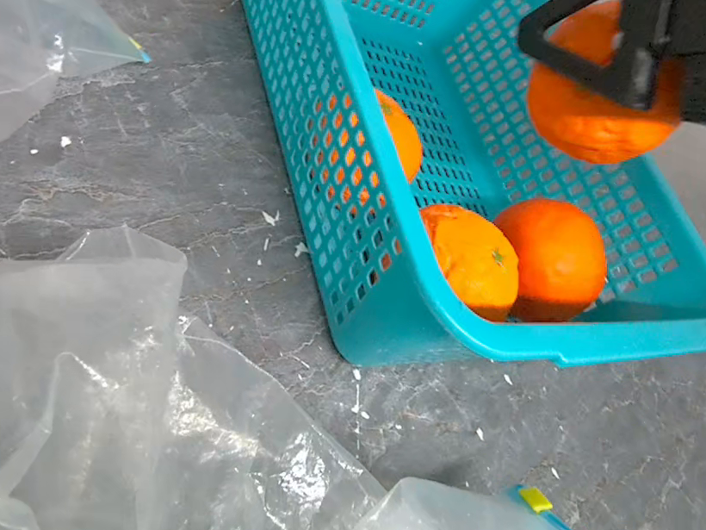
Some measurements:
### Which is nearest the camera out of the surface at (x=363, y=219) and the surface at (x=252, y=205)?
the surface at (x=363, y=219)

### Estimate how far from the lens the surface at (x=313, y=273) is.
12.8 inches

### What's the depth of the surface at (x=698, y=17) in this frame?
9.0 inches

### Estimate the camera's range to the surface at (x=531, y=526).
11.3 inches

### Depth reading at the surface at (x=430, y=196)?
16.8 inches

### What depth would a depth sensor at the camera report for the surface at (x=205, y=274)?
11.1 inches

